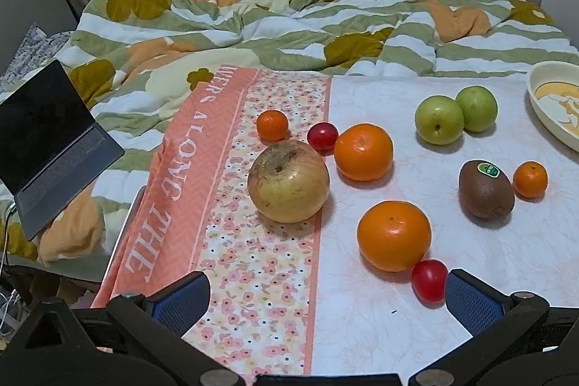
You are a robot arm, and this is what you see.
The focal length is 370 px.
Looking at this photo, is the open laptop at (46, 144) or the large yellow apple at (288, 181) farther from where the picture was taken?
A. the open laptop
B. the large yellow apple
A
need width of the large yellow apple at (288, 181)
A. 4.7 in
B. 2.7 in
B
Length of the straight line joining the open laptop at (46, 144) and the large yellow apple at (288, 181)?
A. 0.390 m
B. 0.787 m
B
